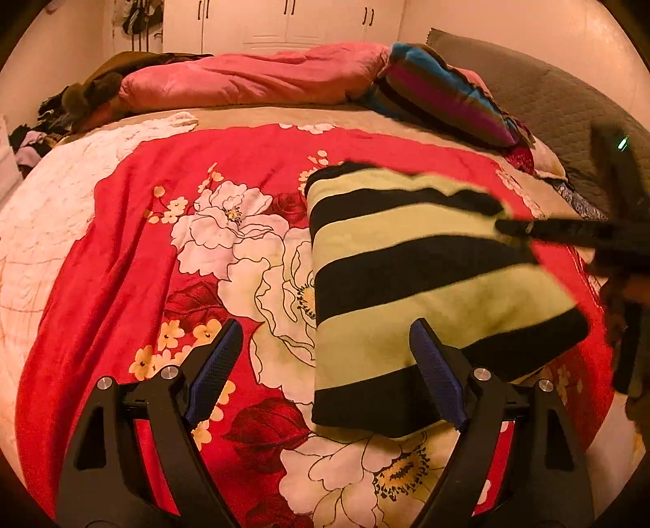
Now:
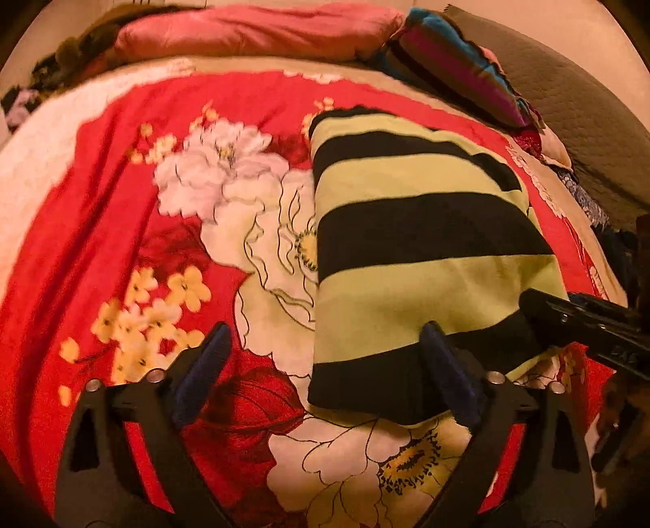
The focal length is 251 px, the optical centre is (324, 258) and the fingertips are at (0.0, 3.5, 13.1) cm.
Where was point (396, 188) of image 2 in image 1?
[379, 240]
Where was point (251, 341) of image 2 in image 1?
[264, 377]
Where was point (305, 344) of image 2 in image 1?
[308, 378]
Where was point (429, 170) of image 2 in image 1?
[407, 220]
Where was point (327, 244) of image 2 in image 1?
[322, 292]
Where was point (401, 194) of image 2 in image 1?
[384, 245]
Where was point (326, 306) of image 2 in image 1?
[323, 342]
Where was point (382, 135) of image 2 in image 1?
[367, 192]
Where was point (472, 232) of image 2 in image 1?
[447, 267]
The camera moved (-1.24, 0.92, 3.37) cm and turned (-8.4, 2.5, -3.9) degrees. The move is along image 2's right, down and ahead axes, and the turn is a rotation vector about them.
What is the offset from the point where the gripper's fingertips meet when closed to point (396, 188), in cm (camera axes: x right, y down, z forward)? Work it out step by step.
Match in image 1: (379, 240)
Lens distortion: too large to triangulate
Estimated depth ≈ 13.8 cm
Right of the camera ≈ 4.2 cm
Down from the camera ≈ -4.1 cm
Offset = (right, down, depth) − fingertips = (4.2, -4.1, 13.8) − (0.0, 3.5, 13.1) = (4.2, -7.6, 0.7) cm
Is that point where the fingertips would close? no
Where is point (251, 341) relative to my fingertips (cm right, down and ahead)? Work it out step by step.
Match in image 1: (264, 377)
Lens distortion: too large to triangulate
Estimated depth ≈ 12.9 cm
Right of the camera ≈ -4.0 cm
Down from the camera ≈ 4.6 cm
Offset = (right, down, depth) − fingertips = (-4.0, 4.6, 12.9) − (0.0, 3.5, 13.1) = (-4.0, 1.1, -0.2) cm
Is that point where the fingertips would close? maybe
